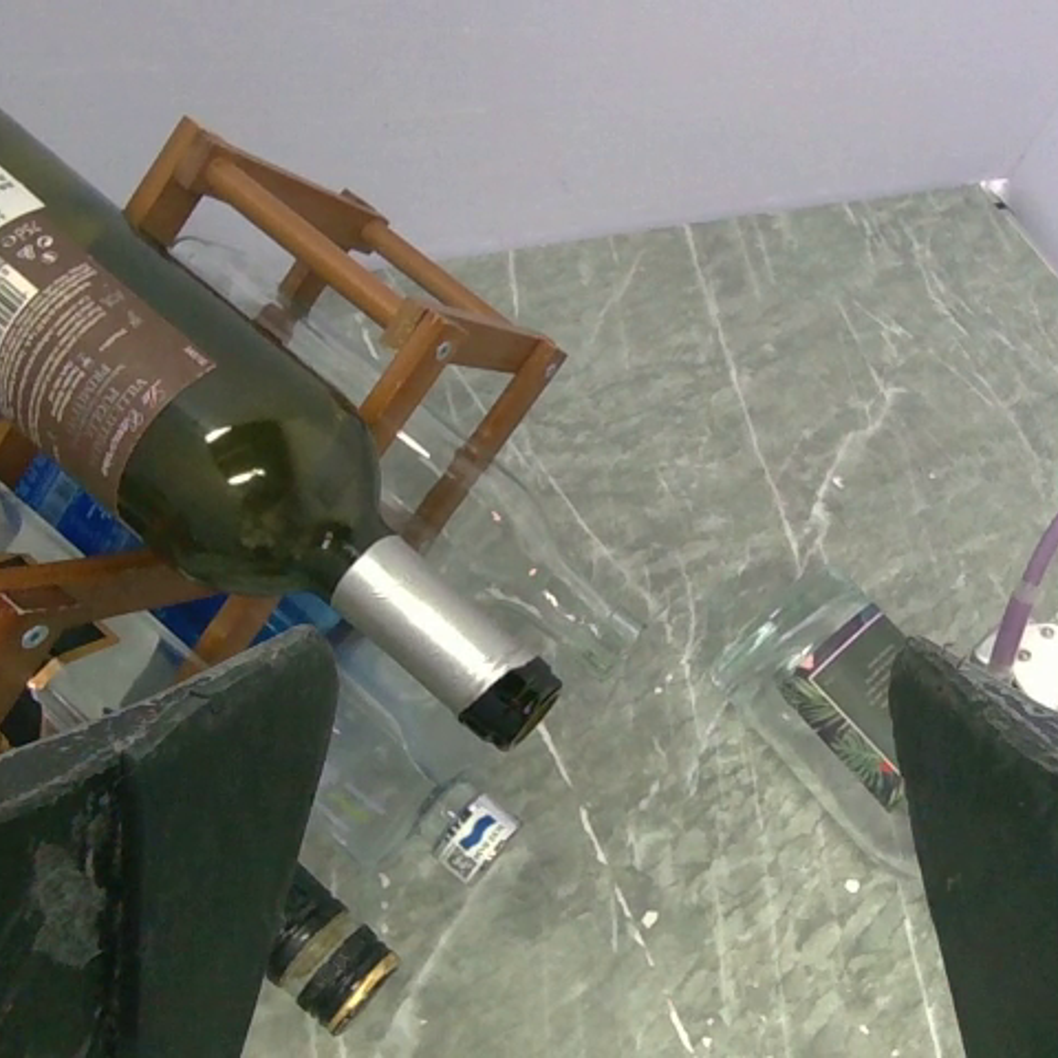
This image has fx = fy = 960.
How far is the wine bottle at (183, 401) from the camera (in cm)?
27.8
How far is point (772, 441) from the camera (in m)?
0.653
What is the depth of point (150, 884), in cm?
9.1
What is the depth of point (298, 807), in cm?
13.2
